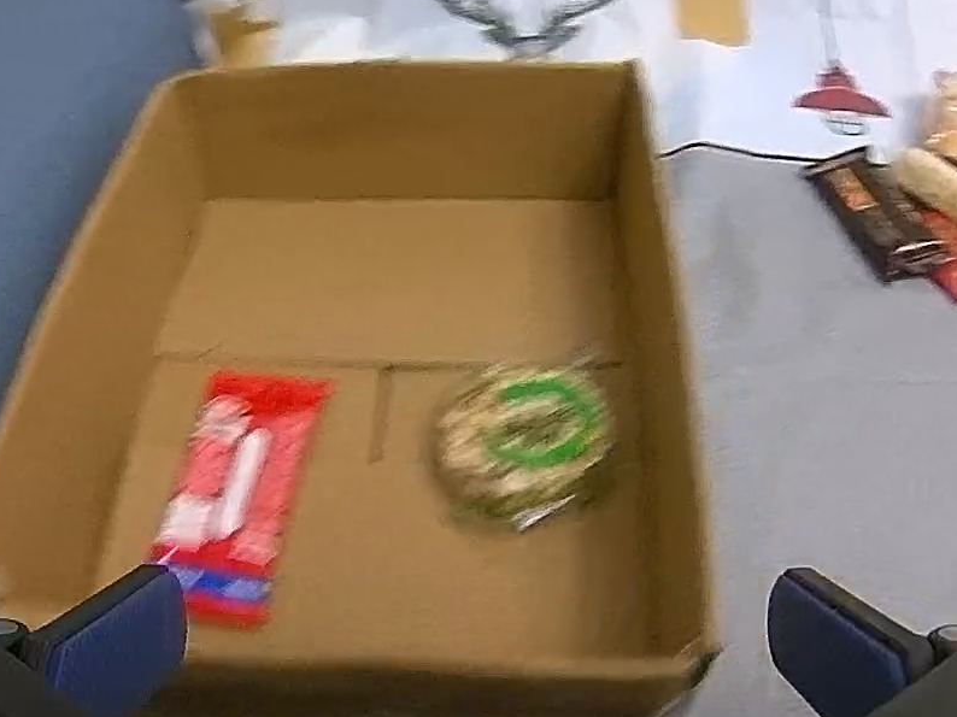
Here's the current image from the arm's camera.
Input: After swapping the positions of the red snack packet at column 250, row 494 and the round green-labelled snack in an editor, which side of the red snack packet at column 250, row 494 is the round green-labelled snack on, left or right? Return JSON.
Output: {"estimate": "left"}
Input: To wedge a folded napkin into the gap between the round green-labelled snack and the red snack packet at column 250, row 494, which side of the round green-labelled snack should it go against, from the camera's view: left or right? Return JSON.
Output: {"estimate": "left"}
